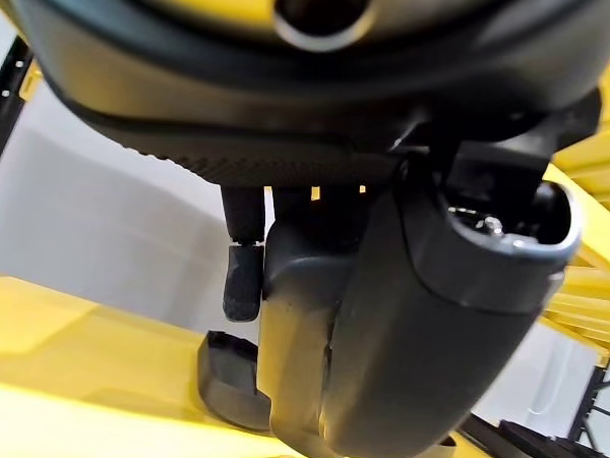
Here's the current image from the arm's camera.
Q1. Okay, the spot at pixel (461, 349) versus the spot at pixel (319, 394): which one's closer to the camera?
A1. The spot at pixel (461, 349).

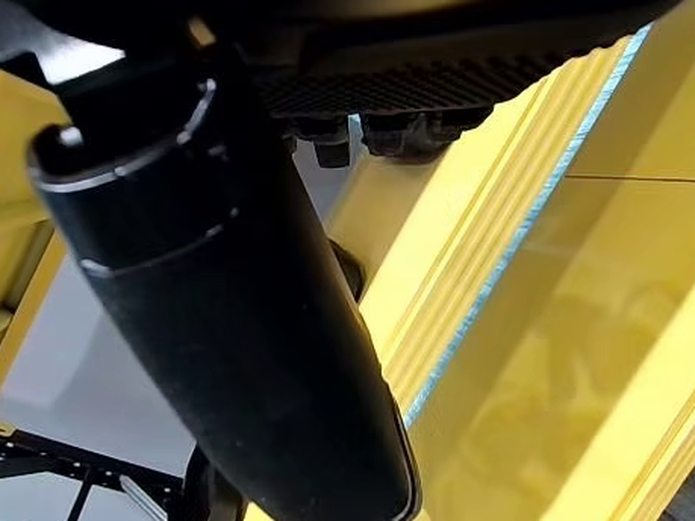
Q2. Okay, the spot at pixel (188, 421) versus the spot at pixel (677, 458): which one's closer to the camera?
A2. The spot at pixel (188, 421).

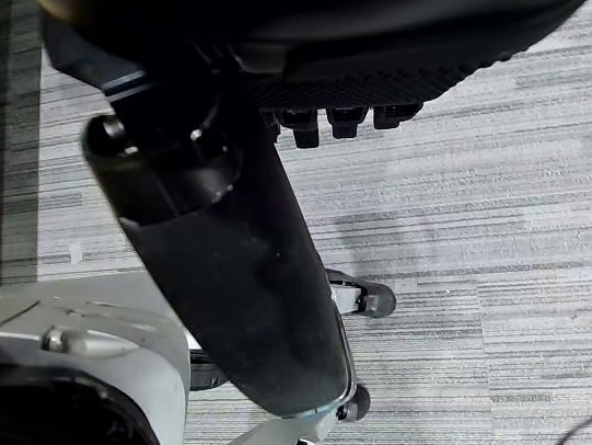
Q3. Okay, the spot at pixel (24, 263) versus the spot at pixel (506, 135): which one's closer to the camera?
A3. The spot at pixel (506, 135).

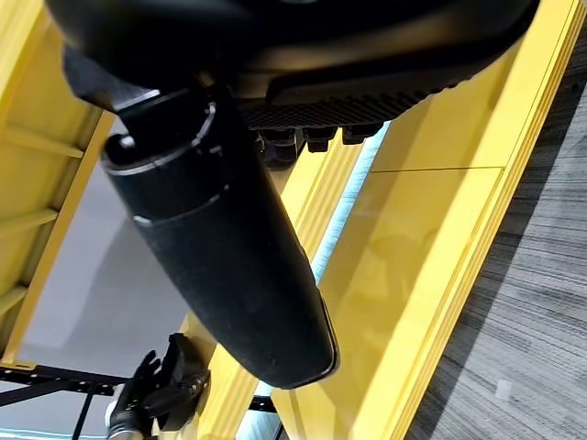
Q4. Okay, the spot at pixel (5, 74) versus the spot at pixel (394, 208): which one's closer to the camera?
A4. The spot at pixel (5, 74).

